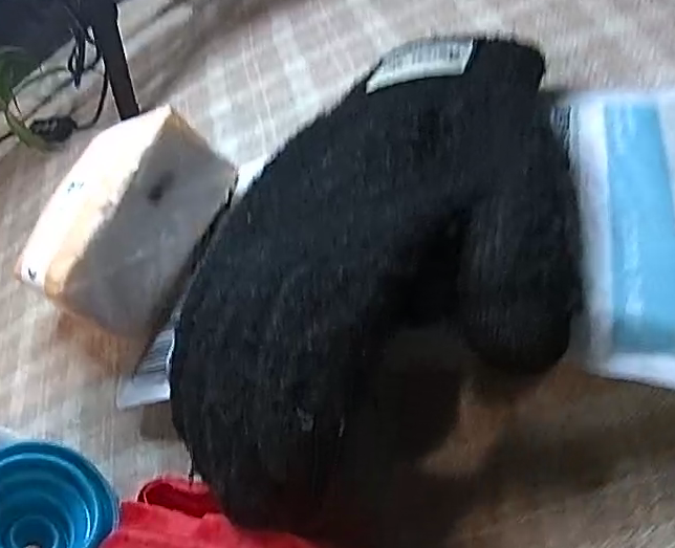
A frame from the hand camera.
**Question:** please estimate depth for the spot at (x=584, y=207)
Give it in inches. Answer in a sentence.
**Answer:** The spot at (x=584, y=207) has a depth from the camera of 7.2 inches.

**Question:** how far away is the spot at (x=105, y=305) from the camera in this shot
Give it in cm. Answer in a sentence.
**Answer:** From the lens, the spot at (x=105, y=305) is about 23.5 centimetres away.

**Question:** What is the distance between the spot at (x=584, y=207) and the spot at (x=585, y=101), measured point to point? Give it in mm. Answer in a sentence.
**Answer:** distance from the spot at (x=584, y=207) to the spot at (x=585, y=101) is roughly 58 millimetres

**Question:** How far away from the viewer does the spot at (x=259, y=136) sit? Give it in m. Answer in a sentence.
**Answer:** The distance from the camera to the spot at (x=259, y=136) is 0.325 metres.

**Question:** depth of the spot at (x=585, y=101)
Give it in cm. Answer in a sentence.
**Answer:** Seen from the camera, the spot at (x=585, y=101) lies at a depth of 21.6 centimetres.

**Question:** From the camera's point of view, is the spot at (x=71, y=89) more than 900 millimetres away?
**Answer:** No.

